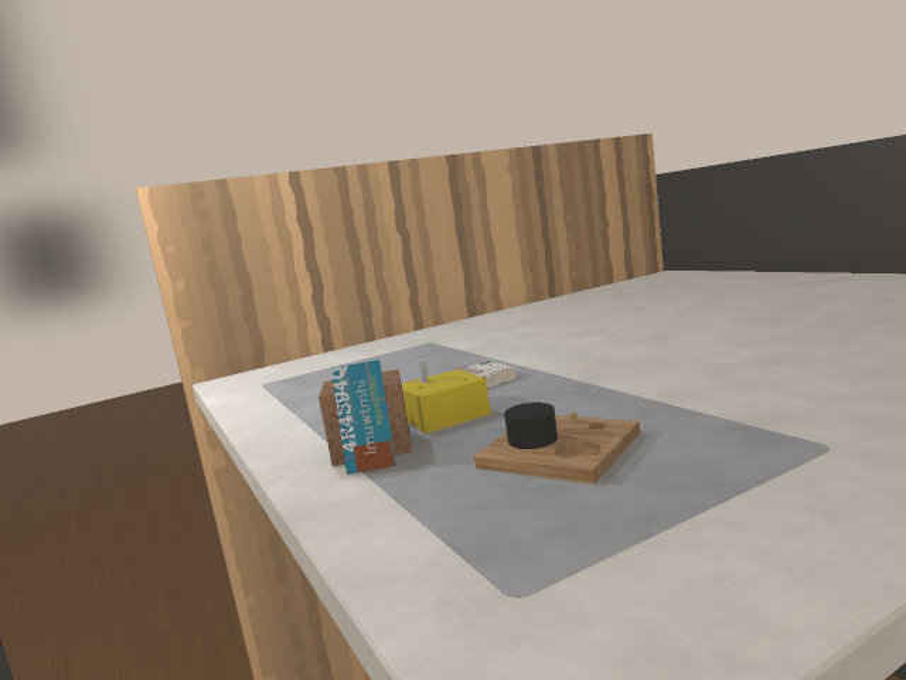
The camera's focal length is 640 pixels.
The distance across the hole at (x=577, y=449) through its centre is 3 centimeters.
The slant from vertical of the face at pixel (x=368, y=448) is 20 degrees.
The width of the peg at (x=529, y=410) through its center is 4 centimeters.
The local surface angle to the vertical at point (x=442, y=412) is 0 degrees.
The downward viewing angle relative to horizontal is 11 degrees.
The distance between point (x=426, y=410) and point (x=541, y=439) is 14 centimeters.
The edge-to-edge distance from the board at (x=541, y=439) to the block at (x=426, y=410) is 6 centimeters.
